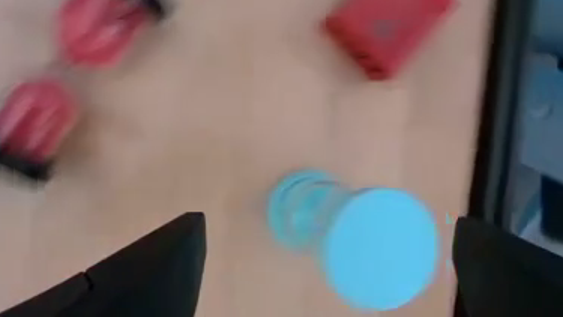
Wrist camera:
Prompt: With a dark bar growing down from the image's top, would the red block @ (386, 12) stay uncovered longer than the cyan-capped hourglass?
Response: No

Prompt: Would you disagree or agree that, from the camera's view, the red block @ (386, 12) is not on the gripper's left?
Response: Agree

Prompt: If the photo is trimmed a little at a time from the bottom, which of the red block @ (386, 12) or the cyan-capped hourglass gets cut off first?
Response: The cyan-capped hourglass

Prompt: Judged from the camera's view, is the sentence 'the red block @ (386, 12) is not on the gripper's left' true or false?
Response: True

